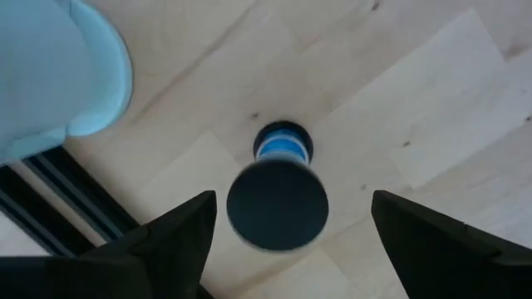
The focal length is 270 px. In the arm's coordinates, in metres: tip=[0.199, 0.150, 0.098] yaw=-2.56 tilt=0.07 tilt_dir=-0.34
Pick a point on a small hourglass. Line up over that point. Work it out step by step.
Small hourglass: at (278, 203)
Spot straight below the gripper: (292, 193)
Offset right in the image ≈ -0.006 m
Offset up in the image ≈ -0.004 m
Image right, in the arm's axes = (cos(yaw), sin(yaw)) = (cos(-2.56), sin(-2.56)) = (-0.836, -0.549)
Image up, in the arm's axes = (-sin(yaw), cos(yaw)) = (0.549, -0.836)
Move = offset right × image right + offset up × image up = -0.006 × (-0.836, -0.549) + (-0.004) × (0.549, -0.836) = (0.003, 0.007) m
Goal = tip + move = (0.199, 0.150) + (0.003, 0.007) = (0.202, 0.157) m
Distance to move = √(0.003² + 0.007²) = 0.008 m
Already lined up (within 0.02 m)? 0.008 < 0.02, so yes
